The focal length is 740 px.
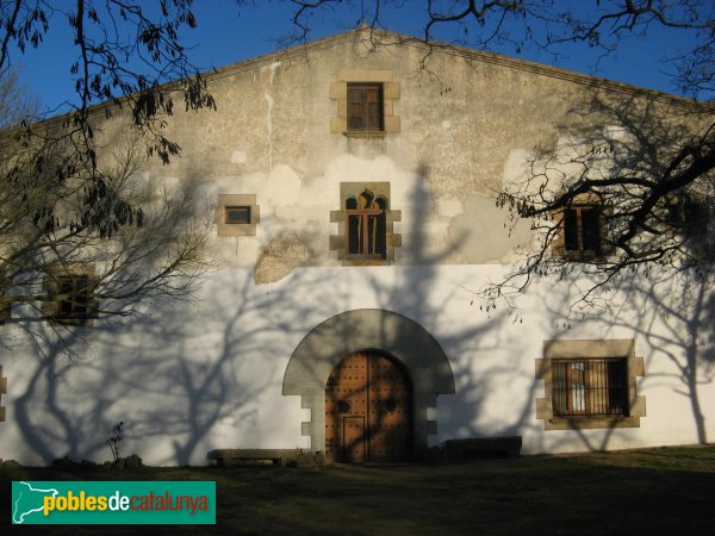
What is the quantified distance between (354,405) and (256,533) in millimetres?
4840

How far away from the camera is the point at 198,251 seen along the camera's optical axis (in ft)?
38.3

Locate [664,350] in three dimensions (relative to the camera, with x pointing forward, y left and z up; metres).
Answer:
(11.89, -4.96, -1.34)

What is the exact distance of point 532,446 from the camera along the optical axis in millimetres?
11586

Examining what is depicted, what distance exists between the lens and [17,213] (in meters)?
10.3

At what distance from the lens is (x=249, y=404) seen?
11.4 m

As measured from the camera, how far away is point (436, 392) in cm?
1157

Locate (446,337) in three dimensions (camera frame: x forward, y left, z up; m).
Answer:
(11.67, -1.41, -1.11)

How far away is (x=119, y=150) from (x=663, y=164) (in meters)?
8.87

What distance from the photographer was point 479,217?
11.9 m

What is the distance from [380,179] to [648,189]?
445 centimetres

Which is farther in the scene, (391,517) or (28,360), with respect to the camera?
(28,360)

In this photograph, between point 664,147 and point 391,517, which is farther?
point 664,147

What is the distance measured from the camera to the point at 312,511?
805 centimetres

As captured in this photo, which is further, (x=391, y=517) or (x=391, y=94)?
(x=391, y=94)

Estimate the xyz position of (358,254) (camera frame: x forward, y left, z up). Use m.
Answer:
(11.92, -0.01, 0.22)

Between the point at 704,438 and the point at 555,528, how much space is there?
6208 millimetres

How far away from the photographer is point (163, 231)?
38.5ft

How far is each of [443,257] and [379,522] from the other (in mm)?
5279

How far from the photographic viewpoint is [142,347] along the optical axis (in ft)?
37.8

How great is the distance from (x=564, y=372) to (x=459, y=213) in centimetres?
307
